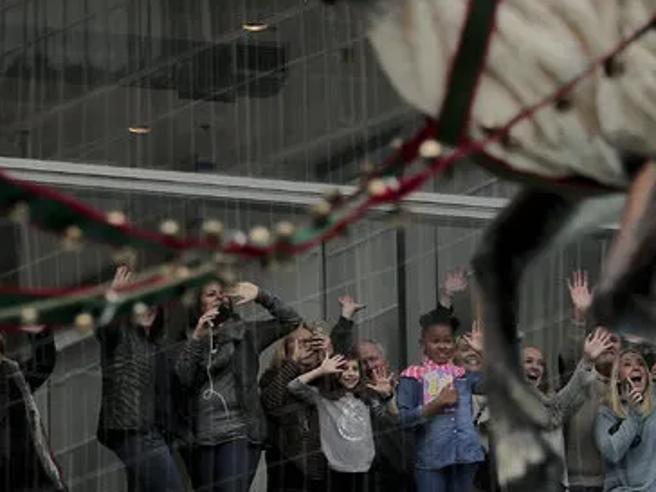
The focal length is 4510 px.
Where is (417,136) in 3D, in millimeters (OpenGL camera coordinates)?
(219, 270, -11070)

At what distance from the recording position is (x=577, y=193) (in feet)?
37.0

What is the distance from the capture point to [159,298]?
9916 mm

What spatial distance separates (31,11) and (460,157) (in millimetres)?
12093

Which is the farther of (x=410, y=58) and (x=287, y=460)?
(x=287, y=460)

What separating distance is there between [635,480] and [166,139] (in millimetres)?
2983

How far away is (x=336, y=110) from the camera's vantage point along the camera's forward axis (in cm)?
2327

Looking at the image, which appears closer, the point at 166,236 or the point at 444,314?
the point at 166,236

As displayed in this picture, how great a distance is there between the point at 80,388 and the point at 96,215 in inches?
452

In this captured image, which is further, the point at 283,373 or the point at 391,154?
the point at 283,373

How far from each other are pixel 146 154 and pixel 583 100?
1198 centimetres

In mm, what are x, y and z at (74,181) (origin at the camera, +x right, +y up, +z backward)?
(-1269, 325, -22614)

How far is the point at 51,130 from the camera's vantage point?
74.3ft

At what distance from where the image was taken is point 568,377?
22463mm

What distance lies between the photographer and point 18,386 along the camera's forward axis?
20.6m

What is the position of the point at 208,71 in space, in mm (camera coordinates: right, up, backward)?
(-615, 897, -23117)

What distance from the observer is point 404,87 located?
1123 cm

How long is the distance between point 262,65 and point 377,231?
1049 mm

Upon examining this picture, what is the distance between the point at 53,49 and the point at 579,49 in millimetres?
11896

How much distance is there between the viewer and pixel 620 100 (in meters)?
10.9

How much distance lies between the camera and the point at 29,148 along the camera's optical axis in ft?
74.1
